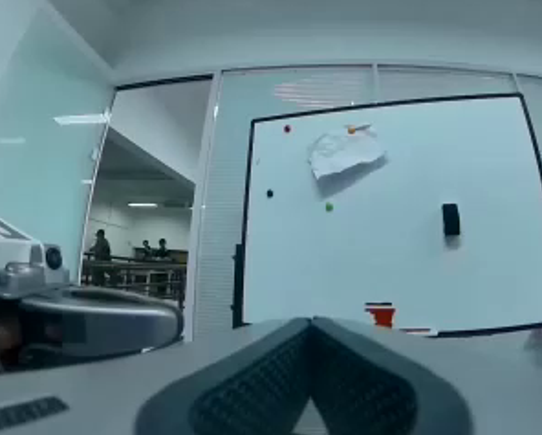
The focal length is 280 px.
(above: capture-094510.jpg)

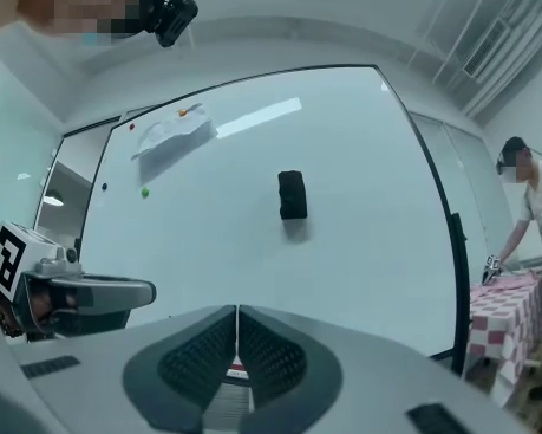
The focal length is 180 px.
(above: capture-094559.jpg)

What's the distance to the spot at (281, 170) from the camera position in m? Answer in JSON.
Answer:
{"estimate_m": 0.46}
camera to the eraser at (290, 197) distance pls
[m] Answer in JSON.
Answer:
{"estimate_m": 0.39}
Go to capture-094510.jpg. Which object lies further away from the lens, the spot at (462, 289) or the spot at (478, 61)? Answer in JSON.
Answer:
{"estimate": "spot at (478, 61)"}
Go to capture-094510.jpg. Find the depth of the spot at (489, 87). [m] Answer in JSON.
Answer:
{"estimate_m": 1.49}
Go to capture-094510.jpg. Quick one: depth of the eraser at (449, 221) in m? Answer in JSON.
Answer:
{"estimate_m": 0.80}
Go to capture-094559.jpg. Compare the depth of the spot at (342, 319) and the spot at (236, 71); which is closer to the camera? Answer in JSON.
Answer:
{"estimate": "spot at (342, 319)"}
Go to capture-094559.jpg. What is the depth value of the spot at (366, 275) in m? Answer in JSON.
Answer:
{"estimate_m": 0.35}
